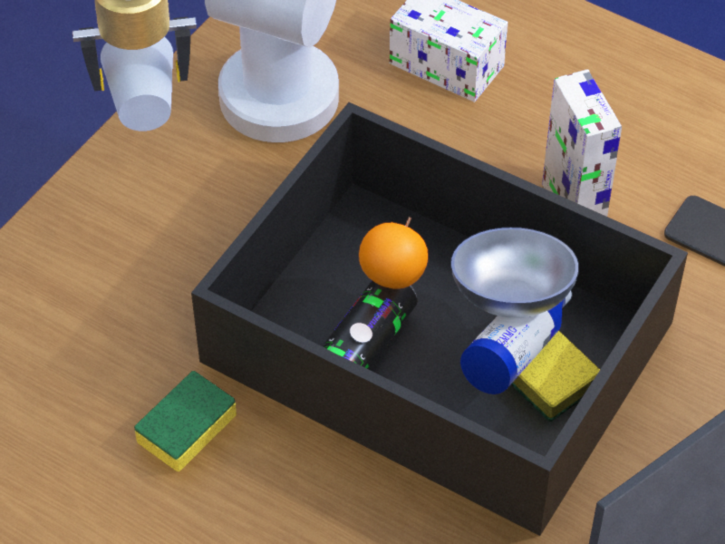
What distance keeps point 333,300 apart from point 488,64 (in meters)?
0.360

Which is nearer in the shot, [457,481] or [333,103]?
[457,481]

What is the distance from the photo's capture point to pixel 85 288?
1.999m

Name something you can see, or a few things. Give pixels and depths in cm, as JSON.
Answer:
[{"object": "bottle", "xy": [508, 348], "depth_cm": 182.1}, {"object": "coin", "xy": [361, 333], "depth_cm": 189.1}]

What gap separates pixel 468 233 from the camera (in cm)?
203.5

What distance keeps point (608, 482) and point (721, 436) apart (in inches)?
19.22

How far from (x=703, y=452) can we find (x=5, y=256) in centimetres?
92.9

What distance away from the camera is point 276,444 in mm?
1879

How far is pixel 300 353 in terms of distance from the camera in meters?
1.814

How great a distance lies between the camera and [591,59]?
220.8 centimetres

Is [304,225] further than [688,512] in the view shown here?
Yes

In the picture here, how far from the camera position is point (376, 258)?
1.880 m

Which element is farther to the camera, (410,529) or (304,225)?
(304,225)

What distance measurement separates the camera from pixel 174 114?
7.066 feet

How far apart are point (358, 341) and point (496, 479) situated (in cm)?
21.0

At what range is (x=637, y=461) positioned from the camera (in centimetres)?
186.7

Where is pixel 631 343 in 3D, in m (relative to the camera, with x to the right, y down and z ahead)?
(0.261, 0.069, 1.810)

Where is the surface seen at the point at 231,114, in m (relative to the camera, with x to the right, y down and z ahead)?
(-0.149, -0.179, 2.121)
